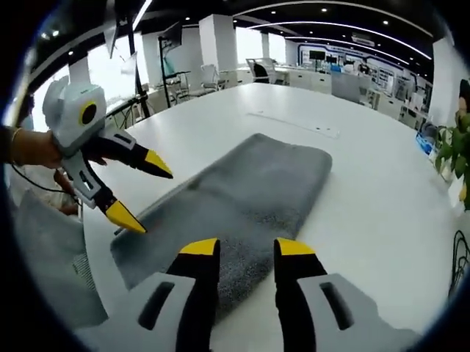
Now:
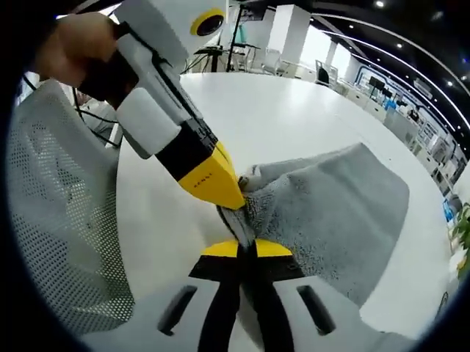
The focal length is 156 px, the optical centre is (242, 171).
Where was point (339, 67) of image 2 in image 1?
[277, 55]
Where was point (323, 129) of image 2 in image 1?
[221, 138]
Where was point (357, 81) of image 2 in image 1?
[299, 60]
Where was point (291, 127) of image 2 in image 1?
[186, 154]
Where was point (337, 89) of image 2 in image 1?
[280, 77]
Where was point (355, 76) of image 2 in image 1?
[296, 57]
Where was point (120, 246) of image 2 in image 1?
[90, 272]
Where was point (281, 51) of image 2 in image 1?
[216, 63]
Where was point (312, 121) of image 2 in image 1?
[212, 135]
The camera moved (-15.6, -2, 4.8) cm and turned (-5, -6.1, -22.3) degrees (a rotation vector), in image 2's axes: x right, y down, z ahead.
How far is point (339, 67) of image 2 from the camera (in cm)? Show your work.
In image 1: (277, 55)
Lens distortion: too large to triangulate
Estimated depth: about 412.3 cm
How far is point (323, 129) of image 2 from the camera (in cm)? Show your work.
In image 1: (221, 138)
Lens distortion: too large to triangulate
Estimated depth: about 31.1 cm
